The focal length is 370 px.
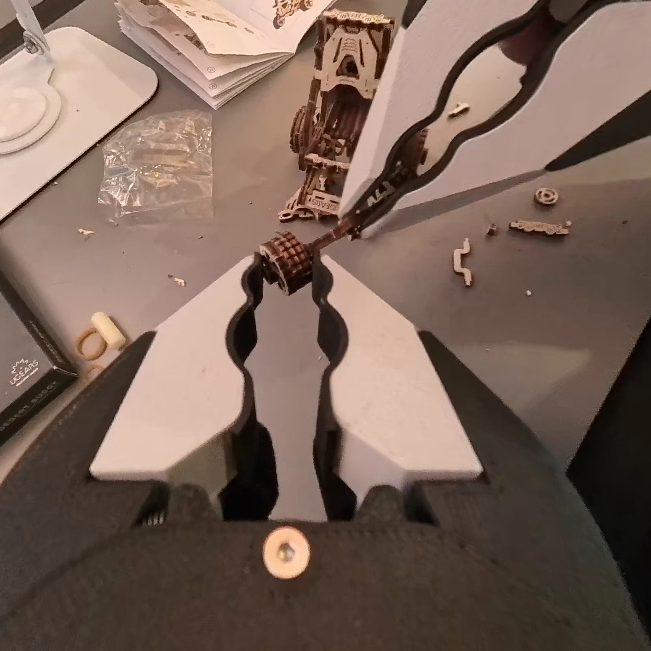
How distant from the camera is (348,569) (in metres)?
0.051

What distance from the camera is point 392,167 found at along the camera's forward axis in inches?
5.16

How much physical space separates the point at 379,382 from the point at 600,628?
0.045 metres

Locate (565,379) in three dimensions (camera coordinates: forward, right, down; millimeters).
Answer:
(217, 126, 27)

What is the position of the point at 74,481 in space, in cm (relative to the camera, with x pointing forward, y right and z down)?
(6.0, -4.2, 2.5)

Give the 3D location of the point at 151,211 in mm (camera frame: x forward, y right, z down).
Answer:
(252, -129, -84)

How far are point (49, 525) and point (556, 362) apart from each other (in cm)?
23.5

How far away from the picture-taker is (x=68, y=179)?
269mm

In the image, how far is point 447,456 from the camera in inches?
2.75

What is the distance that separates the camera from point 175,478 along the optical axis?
0.063 meters

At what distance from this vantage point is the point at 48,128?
0.912 ft

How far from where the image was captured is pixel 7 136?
0.892 ft

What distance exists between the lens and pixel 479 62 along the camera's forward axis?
0.297 metres

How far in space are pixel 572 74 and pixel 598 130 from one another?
1.7cm

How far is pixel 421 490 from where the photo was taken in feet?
0.214

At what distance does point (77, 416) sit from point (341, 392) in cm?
5.2
